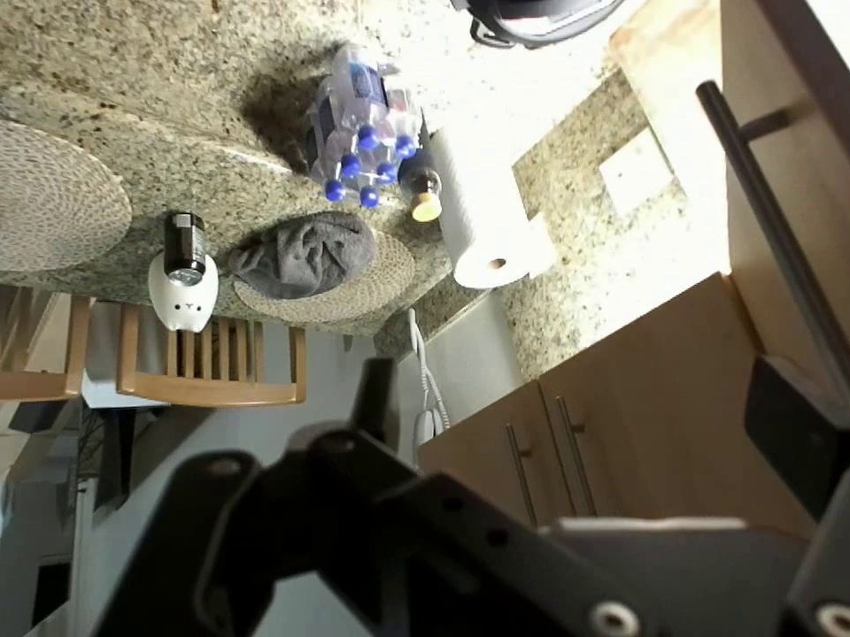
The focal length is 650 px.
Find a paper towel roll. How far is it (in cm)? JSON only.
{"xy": [485, 228], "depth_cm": 115.2}
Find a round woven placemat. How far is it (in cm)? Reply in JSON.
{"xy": [52, 195], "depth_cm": 102.1}
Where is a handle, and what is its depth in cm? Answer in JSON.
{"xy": [509, 430], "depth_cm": 84.4}
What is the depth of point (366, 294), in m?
1.501
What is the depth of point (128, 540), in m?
3.163
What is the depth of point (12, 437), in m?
2.999
